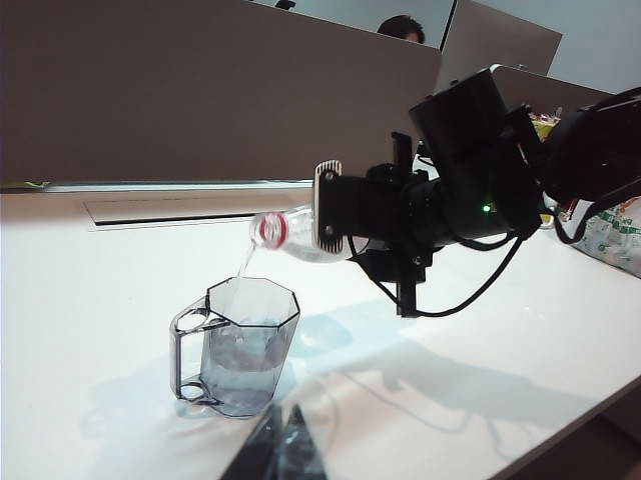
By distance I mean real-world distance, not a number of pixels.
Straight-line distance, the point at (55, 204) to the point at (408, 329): 57.3 centimeters.
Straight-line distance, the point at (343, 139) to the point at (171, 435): 78.7 centimeters.
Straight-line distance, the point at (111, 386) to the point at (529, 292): 64.6 centimeters.
